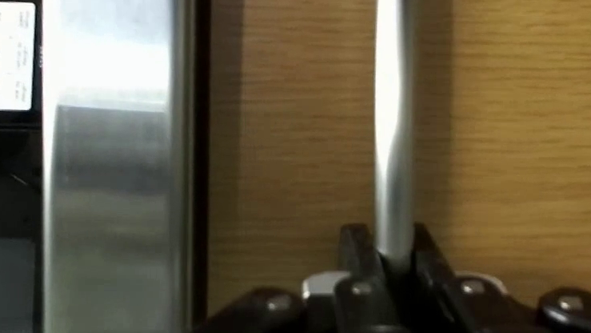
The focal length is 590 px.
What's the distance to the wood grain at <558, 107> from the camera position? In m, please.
0.177
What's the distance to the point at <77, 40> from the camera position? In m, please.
0.154
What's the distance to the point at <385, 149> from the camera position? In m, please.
0.156
